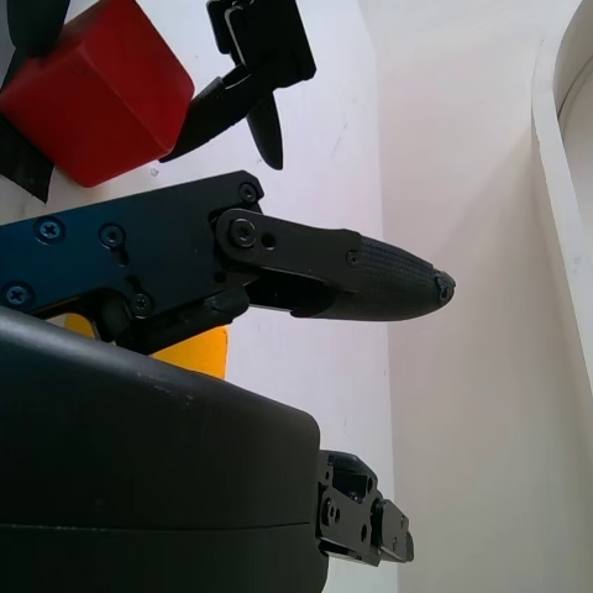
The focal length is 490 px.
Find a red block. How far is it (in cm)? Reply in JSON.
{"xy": [103, 104], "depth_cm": 16.7}
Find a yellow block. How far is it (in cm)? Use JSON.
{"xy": [204, 352], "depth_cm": 18.0}
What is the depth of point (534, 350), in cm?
52.1
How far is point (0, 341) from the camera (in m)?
0.05
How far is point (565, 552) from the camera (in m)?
0.45
